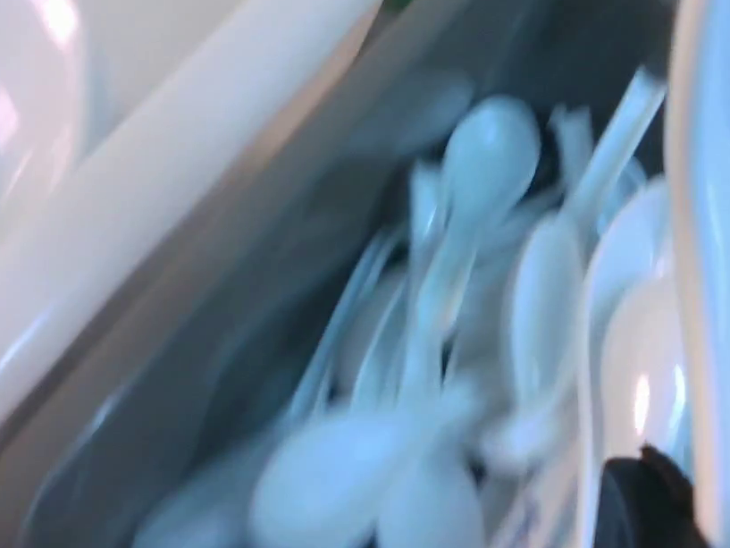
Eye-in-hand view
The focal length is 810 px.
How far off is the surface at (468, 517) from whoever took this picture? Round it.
around 0.27 metres
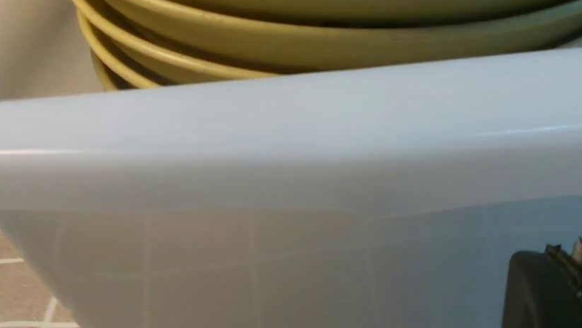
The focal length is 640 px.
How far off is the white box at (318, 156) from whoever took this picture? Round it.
around 0.12 metres
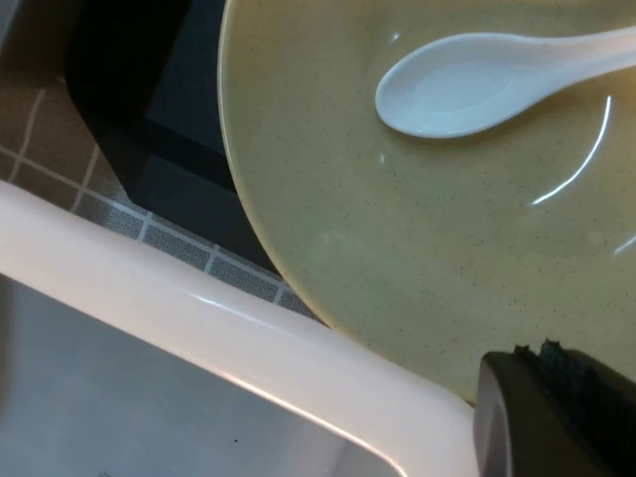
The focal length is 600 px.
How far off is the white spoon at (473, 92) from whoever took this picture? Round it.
around 0.25 metres
